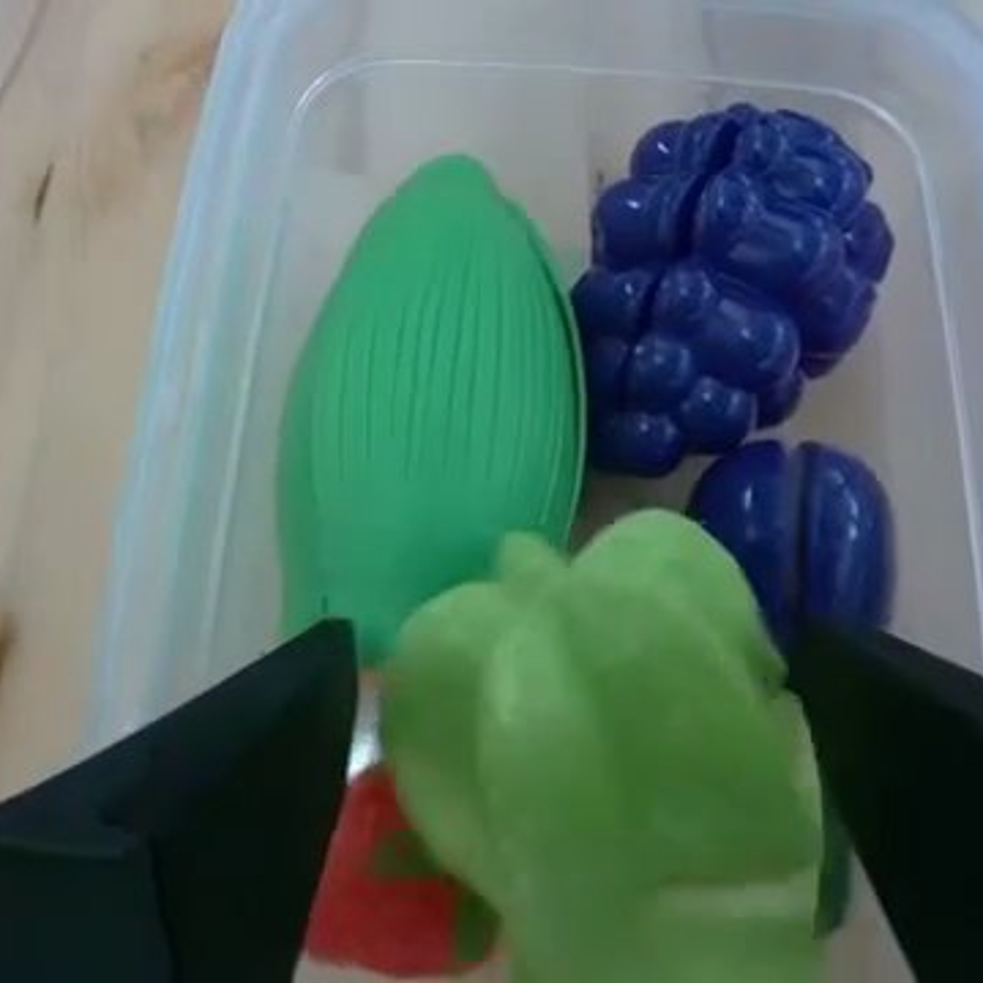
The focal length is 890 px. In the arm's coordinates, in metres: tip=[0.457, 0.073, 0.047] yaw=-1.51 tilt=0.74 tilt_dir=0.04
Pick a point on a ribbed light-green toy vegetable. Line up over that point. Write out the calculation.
Ribbed light-green toy vegetable: at (602, 760)
Going straight down, the gripper lands at: (574, 655)
Gap right in the image ≈ 0.001 m
Gap up in the image ≈ -0.014 m
Image right, in the arm's axes = (cos(yaw), sin(yaw)) = (cos(-1.51), sin(-1.51)) = (0.061, -0.998)
Image up, in the arm's axes = (-sin(yaw), cos(yaw)) = (0.998, 0.061)
Move = gap right × image right + gap up × image up = 0.001 × (0.061, -0.998) + (-0.014) × (0.998, 0.061) = (-0.014, -0.002) m
Target = tip + move = (0.457, 0.073) + (-0.014, -0.002) = (0.443, 0.071) m
Distance to move = √((-0.014)² + (-0.002)²) = 0.014 m
Already lined up (within 0.02 m)? 0.014 < 0.02, so yes
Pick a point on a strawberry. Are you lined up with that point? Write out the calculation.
Strawberry: at (402, 927)
Going straight down, the gripper lands at: (574, 655)
Gap right in the image ≈ -0.021 m
Gap up in the image ≈ -0.032 m
Image right, in the arm's axes = (cos(yaw), sin(yaw)) = (cos(-1.51), sin(-1.51)) = (0.061, -0.998)
Image up, in the arm's axes = (-sin(yaw), cos(yaw)) = (0.998, 0.061)
Move = gap right × image right + gap up × image up = -0.021 × (0.061, -0.998) + (-0.032) × (0.998, 0.061) = (-0.033, 0.019) m
Target = tip + move = (0.457, 0.073) + (-0.033, 0.019) = (0.424, 0.092) m
Distance to move = √((-0.033)² + 0.019²) = 0.038 m
Lined up (within 0.02 m)? 0.038 ≥ 0.02, so no
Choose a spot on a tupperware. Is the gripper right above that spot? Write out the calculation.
Tupperware: at (364, 86)
Going straight down, the gripper lands at: (574, 655)
Gap right in the image ≈ -0.038 m
Gap up in the image ≈ 0.135 m
Image right, in the arm's axes = (cos(yaw), sin(yaw)) = (cos(-1.51), sin(-1.51)) = (0.061, -0.998)
Image up, in the arm's axes = (-sin(yaw), cos(yaw)) = (0.998, 0.061)
Move = gap right × image right + gap up × image up = -0.038 × (0.061, -0.998) + 0.135 × (0.998, 0.061) = (0.132, 0.046) m
Target = tip + move = (0.457, 0.073) + (0.132, 0.046) = (0.589, 0.119) m
Distance to move = √(0.132² + 0.046²) = 0.140 m
Lined up (within 0.02 m)? 0.140 ≥ 0.02, so no
